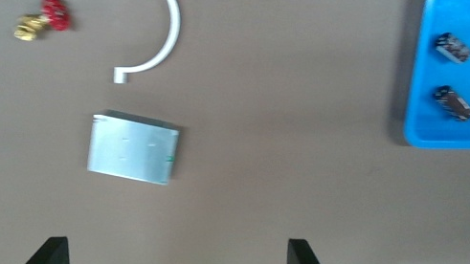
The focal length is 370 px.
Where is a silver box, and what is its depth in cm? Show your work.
Pixel: (131, 147)
Edge pixels: (91, 139), (174, 154)
Span in pixels = √((174 - 91)² + (154 - 139)²) = 84 px
Real span ≈ 13.4 cm
Distance = focal length · real span / span in pixels = 370 · 13.4 / 84 = 59.0 cm
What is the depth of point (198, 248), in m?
0.690
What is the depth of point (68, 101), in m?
0.613
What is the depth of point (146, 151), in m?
0.597
